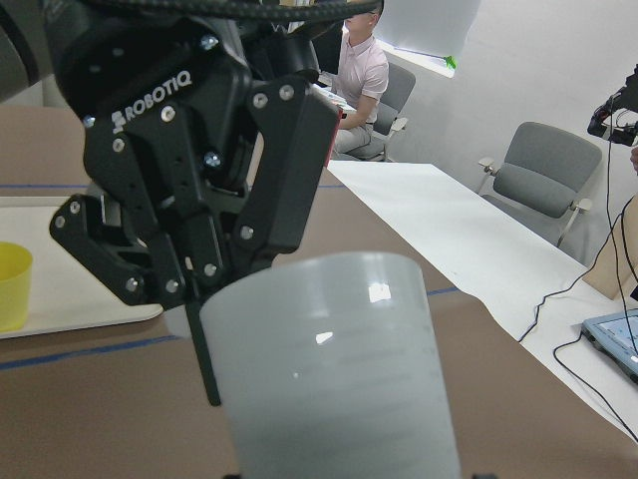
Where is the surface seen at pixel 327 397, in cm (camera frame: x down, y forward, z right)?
(4.3, 12.3, 0.2)

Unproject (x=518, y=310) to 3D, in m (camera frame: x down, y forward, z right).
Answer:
(0.163, 1.029, 0.444)

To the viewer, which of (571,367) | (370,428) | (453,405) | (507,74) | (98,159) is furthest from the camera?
(507,74)

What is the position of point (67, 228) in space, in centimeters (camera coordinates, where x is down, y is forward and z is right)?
(-0.5, 21.2, -11.6)

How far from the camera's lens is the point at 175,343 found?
56.3 cm

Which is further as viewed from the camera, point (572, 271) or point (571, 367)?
point (572, 271)

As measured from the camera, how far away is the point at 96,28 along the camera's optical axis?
175 millimetres

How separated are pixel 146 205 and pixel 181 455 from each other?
13.52 inches

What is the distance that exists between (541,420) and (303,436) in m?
0.593

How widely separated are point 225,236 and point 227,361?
0.061 meters

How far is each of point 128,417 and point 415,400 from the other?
1.391ft

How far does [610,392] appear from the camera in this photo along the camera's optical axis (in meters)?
0.859

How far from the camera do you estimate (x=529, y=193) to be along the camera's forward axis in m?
2.470

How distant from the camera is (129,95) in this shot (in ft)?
0.649

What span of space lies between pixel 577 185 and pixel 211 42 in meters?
2.644

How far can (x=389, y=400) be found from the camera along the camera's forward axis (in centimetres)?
12.5

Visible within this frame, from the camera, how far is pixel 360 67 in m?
2.552

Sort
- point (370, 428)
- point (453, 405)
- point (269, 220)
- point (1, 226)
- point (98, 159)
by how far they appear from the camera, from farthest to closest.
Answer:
point (1, 226), point (453, 405), point (98, 159), point (269, 220), point (370, 428)

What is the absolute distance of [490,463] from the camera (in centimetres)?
52.5

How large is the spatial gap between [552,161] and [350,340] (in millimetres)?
2679

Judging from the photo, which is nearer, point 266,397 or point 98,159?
point 266,397

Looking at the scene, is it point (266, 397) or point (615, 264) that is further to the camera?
point (615, 264)

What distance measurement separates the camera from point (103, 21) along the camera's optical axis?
0.574 ft
